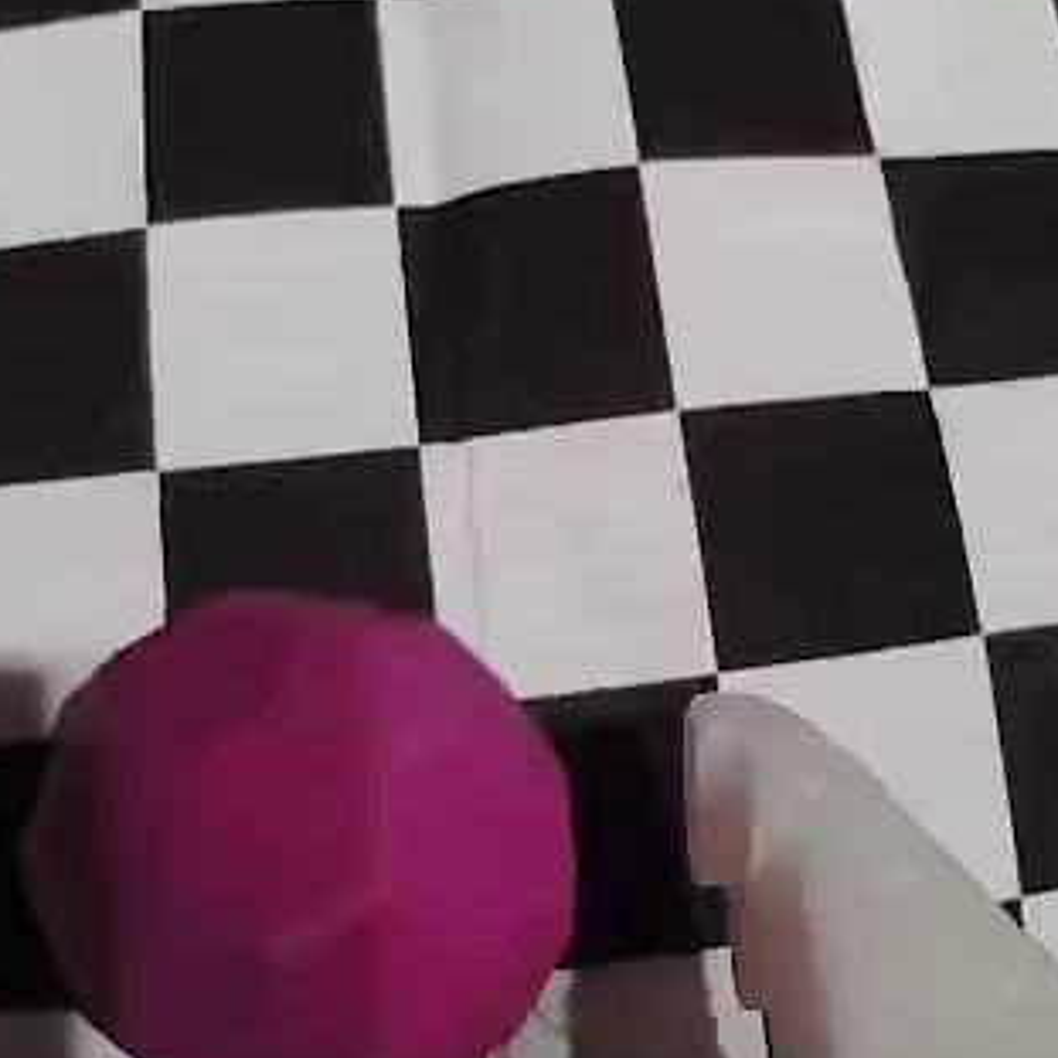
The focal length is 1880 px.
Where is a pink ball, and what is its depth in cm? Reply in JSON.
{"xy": [304, 828], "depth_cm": 10.0}
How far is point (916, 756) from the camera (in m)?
0.133
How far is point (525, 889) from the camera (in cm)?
10.5
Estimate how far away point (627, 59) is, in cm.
14.9
